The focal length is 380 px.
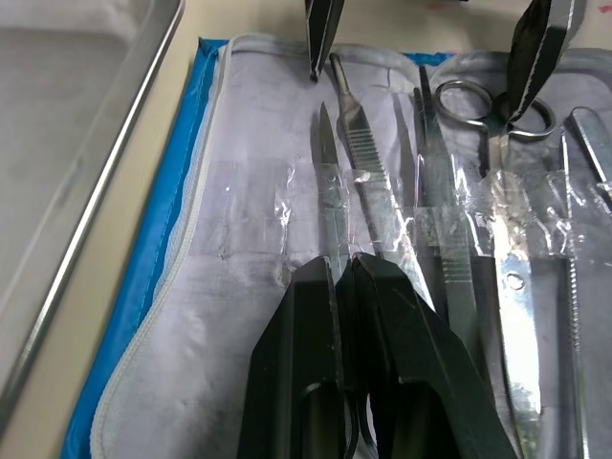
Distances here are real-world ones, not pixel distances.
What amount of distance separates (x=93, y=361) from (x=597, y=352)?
138 millimetres

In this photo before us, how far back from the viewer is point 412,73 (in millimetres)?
156

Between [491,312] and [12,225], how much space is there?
0.16 metres

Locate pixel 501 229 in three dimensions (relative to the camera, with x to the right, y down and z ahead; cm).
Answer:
(6.1, 0.1, 11.7)

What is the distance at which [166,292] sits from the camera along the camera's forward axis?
110 millimetres

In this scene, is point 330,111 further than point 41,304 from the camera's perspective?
Yes

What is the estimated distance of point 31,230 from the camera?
0.13 metres

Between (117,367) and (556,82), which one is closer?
(117,367)

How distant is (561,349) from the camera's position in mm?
101

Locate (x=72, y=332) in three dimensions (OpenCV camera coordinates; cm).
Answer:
(-7.0, 3.1, 11.0)

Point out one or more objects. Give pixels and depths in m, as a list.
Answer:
- blue surgical instrument pack (153, 259): 0.116 m

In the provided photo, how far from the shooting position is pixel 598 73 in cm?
15.4

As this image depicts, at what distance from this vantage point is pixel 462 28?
17.5 centimetres

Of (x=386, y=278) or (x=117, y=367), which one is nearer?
(x=386, y=278)

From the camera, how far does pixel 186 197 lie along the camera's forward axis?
0.13m

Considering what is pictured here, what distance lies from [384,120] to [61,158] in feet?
0.42

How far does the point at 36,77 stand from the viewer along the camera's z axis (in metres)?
0.17

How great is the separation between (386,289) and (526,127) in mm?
107
